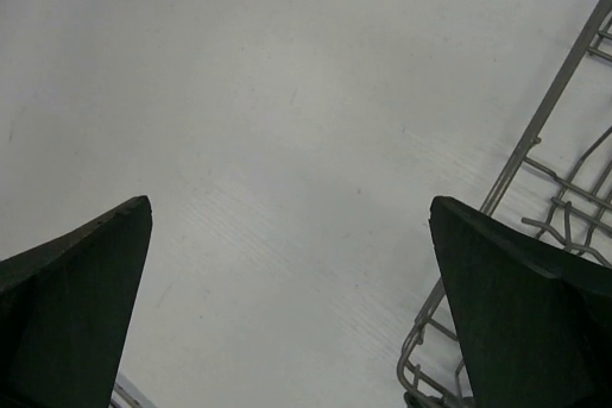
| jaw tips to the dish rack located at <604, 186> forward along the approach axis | 4.6in |
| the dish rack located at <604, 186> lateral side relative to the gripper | Right |
